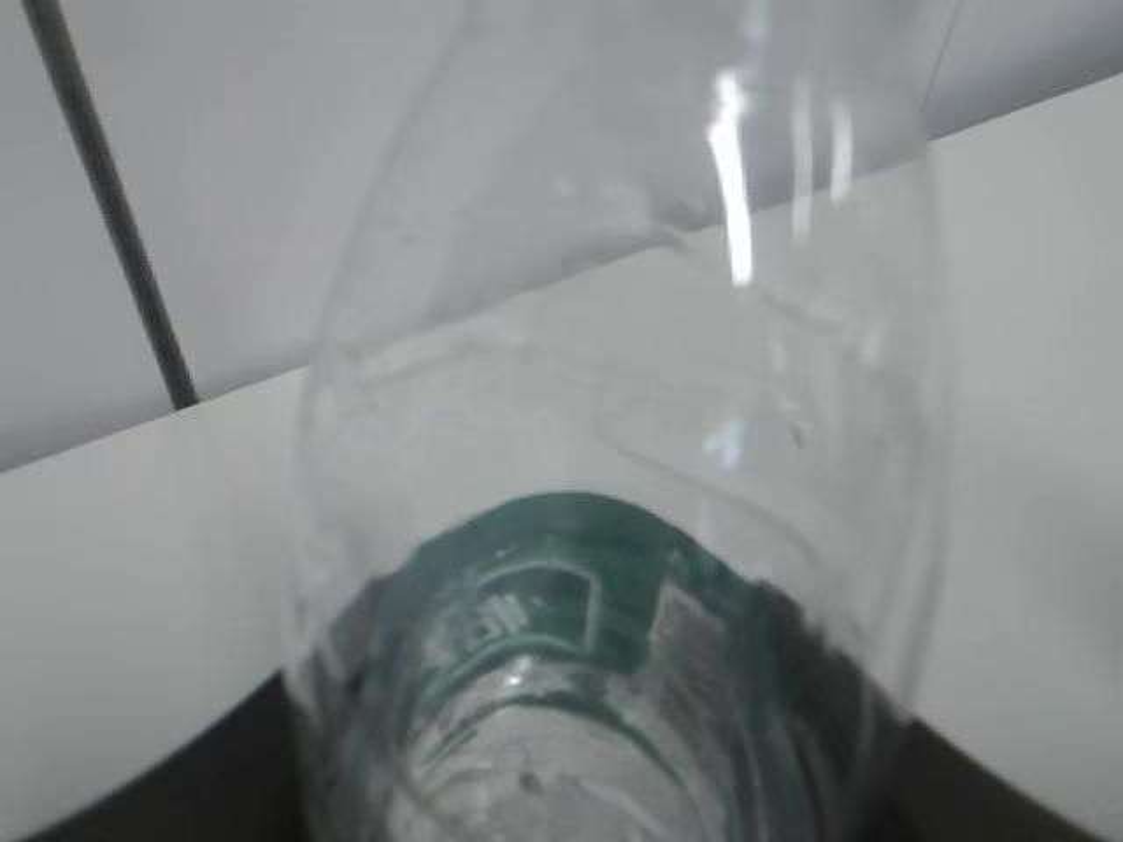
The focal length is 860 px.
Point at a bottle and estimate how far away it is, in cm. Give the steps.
Position in the image: (625, 404)
Edge pixels: (302, 421), (944, 421)
Apparent size = 944 - 302 = 642 px
Actual size: about 22.9 cm
Depth = focal length * actual size / apparent size = 860 * 22.9 / 642 = 30.7 cm
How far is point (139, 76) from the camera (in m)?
0.239
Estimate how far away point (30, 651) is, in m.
0.239
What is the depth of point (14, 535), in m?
0.266
